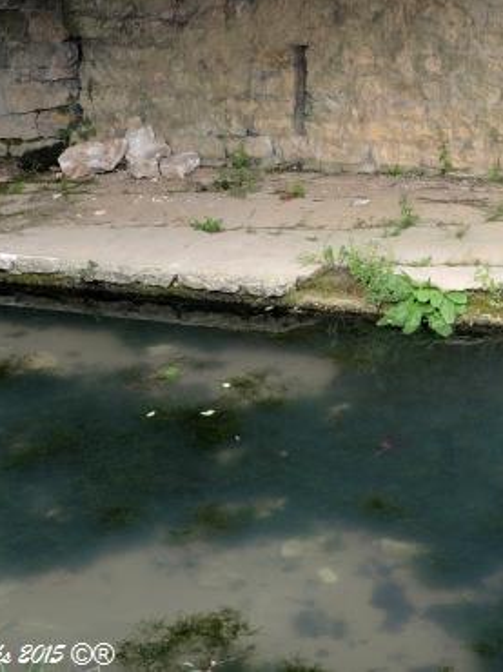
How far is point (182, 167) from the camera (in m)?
10.500
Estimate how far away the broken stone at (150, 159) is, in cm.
1057.0
